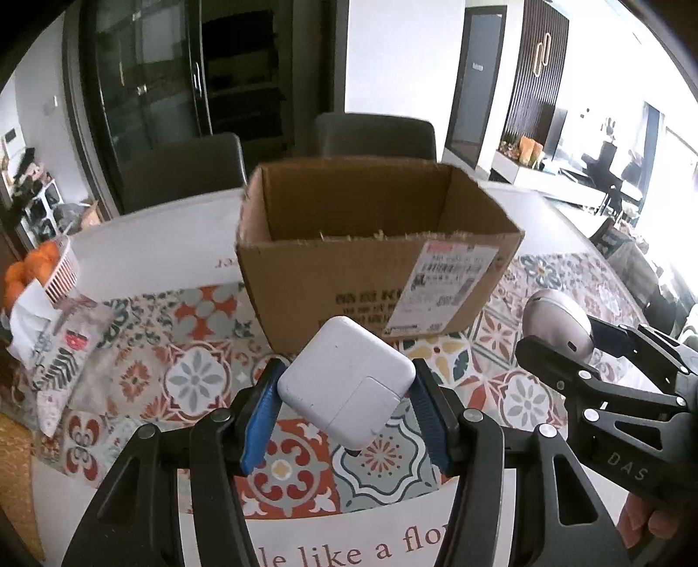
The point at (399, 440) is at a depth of 226 millimeters.
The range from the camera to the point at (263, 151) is 2497 millimeters.
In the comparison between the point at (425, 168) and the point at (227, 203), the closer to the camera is the point at (425, 168).
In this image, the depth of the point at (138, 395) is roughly 230 millimeters.
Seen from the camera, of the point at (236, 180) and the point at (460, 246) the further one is the point at (236, 180).
